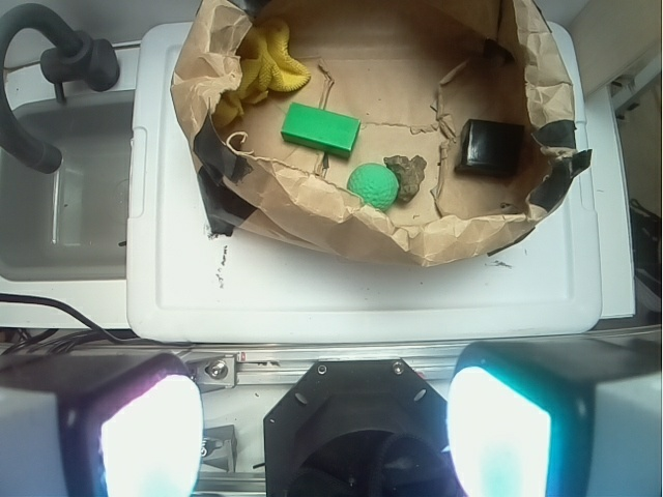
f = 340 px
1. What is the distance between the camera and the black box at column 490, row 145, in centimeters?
That's 27.0 cm.
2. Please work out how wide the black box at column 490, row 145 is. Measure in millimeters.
48 mm or so.
